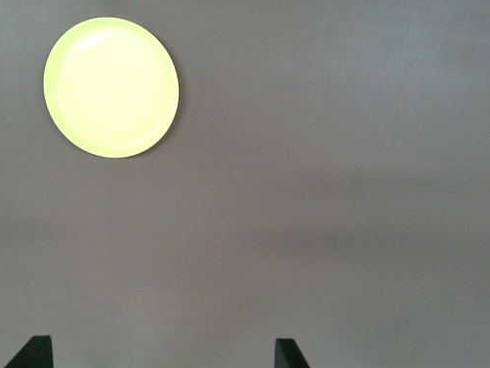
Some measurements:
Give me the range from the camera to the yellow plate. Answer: 20.9 in
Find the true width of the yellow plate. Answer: 7.3 in
